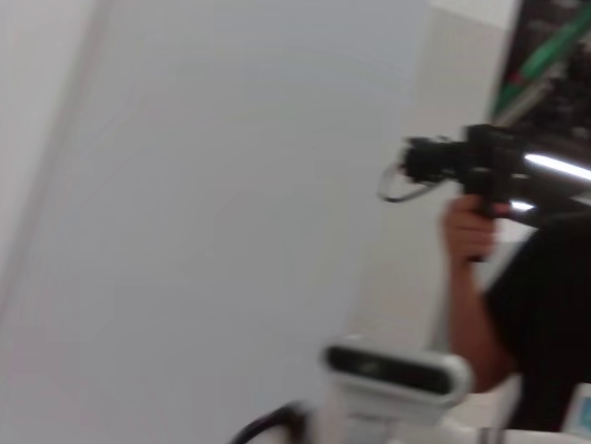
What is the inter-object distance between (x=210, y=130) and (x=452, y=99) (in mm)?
939

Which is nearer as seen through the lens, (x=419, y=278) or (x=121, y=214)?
(x=121, y=214)

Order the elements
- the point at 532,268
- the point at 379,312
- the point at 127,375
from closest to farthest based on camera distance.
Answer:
1. the point at 127,375
2. the point at 532,268
3. the point at 379,312

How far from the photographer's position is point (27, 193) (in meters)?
0.720

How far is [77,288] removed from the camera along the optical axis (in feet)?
2.332

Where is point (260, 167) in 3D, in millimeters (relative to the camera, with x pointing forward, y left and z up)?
(746, 41, 64)

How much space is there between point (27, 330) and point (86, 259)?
0.323 ft

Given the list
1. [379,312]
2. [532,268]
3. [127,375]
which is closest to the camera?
[127,375]

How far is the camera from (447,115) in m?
1.540

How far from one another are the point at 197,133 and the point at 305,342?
0.272 meters

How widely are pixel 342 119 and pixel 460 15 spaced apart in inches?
37.45

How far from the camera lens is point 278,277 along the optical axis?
2.397ft

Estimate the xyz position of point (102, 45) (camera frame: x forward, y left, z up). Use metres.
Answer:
(0.750, 0.227, 0.207)

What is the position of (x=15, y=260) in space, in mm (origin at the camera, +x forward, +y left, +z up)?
(709, 313, -43)

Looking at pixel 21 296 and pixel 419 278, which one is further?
pixel 419 278

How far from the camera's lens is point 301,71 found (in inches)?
30.18

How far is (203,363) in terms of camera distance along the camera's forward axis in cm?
71.0

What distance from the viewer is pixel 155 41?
75.6cm

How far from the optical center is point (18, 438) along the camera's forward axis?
0.685 m

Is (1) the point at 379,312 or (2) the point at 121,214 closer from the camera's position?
(2) the point at 121,214

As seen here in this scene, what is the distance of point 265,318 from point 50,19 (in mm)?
398

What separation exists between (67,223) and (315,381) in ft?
1.089

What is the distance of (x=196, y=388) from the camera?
0.706m
